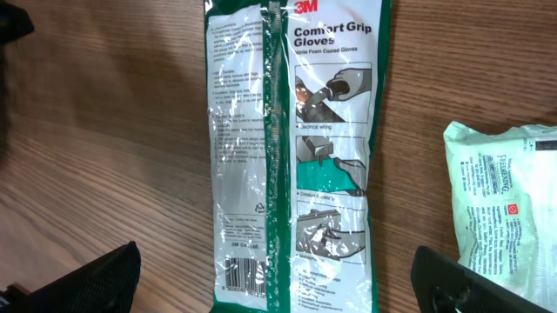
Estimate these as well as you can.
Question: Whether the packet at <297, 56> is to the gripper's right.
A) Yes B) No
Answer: A

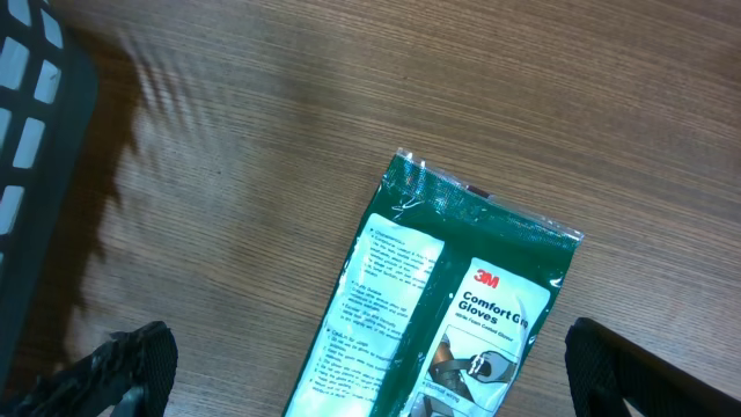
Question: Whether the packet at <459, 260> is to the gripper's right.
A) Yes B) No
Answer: A

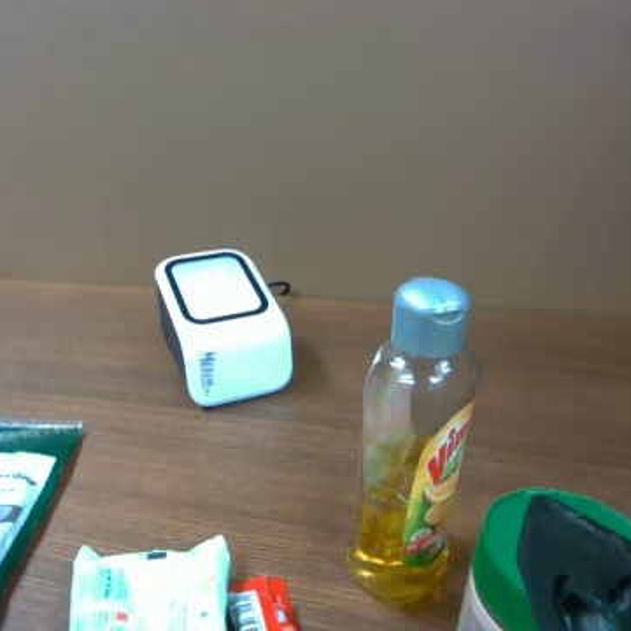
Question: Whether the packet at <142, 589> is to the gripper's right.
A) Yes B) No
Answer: B

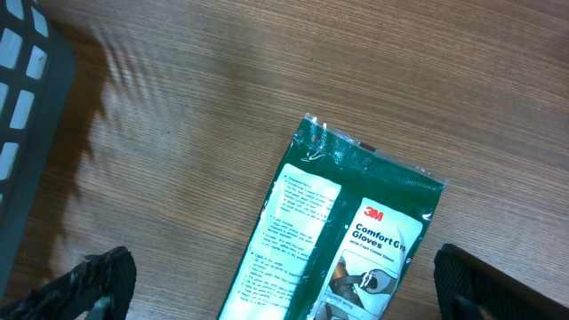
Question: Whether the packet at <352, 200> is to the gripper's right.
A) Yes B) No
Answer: A

